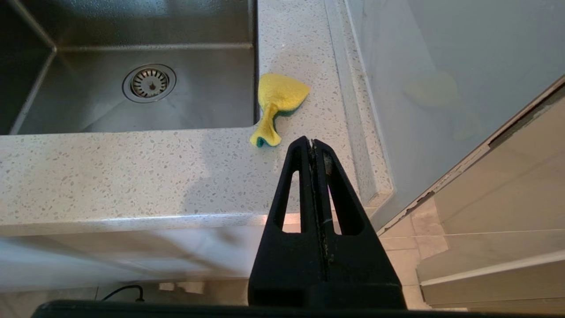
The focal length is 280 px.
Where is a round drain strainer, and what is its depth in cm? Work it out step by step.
Pixel: (150, 81)
Edges: (123, 87), (175, 79)
Size in pixels = sqrt((175 - 123)^2 + (87 - 79)^2) = 53 px
Physical size: about 11.2 cm
Depth = focal length * physical size / size in pixels = 280 * 11.2 / 53 = 59.2 cm
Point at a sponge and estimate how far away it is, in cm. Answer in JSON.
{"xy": [283, 92], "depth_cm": 29.4}
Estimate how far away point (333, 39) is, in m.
0.351
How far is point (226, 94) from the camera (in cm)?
60.4
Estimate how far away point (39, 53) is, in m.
0.620
